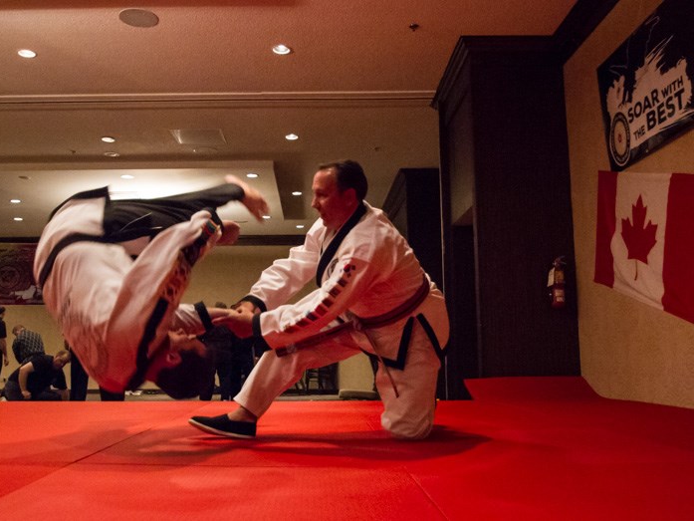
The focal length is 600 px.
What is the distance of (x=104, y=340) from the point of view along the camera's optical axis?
186cm

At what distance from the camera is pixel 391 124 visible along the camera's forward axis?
6.91 metres

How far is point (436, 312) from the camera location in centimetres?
268

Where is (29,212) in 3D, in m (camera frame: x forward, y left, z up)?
(10.74, 5.69, 0.86)

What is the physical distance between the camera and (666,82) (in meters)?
3.61

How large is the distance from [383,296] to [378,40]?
3218mm

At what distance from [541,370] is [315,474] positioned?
3.46m

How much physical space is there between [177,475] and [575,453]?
1406mm

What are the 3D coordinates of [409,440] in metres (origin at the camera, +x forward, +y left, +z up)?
(2.51, -0.26, -0.76)

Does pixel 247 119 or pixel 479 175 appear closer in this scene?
pixel 479 175

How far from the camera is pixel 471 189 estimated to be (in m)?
5.32

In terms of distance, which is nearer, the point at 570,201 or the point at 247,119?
the point at 570,201

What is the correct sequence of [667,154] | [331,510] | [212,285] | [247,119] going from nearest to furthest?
[331,510]
[667,154]
[247,119]
[212,285]

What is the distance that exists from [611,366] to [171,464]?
3467 mm

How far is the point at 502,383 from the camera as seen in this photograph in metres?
4.71

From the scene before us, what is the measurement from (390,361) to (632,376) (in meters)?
2.34

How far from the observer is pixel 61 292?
6.51 ft

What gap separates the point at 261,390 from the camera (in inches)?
102

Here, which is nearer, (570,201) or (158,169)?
(570,201)

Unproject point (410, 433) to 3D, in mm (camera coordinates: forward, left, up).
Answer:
(2525, -270, -735)

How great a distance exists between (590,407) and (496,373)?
3.67 ft

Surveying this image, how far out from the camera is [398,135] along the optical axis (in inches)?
286

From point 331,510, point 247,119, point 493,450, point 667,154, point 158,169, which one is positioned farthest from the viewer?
point 158,169
